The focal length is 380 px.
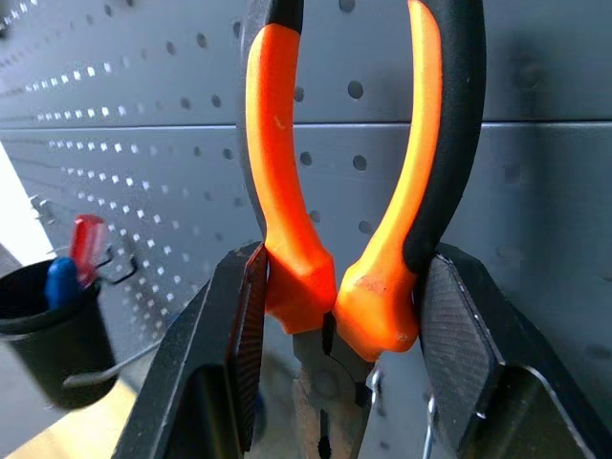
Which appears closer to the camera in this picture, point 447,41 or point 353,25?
point 447,41

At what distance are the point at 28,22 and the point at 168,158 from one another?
189 mm

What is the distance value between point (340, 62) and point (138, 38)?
13.7 cm

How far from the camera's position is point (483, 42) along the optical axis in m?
0.07

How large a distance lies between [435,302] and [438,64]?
47 millimetres

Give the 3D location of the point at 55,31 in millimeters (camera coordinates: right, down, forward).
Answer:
(-178, -144, 269)

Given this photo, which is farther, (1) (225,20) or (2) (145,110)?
(2) (145,110)

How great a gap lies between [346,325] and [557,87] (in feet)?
0.27

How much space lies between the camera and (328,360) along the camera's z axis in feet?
0.30

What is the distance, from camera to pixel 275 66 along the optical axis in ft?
0.26

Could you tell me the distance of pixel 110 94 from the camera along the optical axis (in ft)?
0.83

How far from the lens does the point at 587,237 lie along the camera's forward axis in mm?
106

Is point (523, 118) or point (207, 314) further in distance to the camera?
point (523, 118)

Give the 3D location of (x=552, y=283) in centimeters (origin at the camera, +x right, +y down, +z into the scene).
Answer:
(7.9, 1.7, 11.8)

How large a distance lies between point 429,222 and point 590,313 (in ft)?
0.26

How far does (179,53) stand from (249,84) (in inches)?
5.26

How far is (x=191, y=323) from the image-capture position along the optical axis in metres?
0.07

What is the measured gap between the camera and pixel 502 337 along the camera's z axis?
0.06 metres

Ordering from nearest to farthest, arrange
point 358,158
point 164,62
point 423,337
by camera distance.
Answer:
point 423,337 < point 358,158 < point 164,62

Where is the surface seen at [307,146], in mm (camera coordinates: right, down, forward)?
(2, -35, 158)

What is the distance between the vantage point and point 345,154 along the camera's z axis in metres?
0.15

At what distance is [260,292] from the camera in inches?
3.36

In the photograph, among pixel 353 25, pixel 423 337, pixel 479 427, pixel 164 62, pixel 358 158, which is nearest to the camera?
pixel 479 427
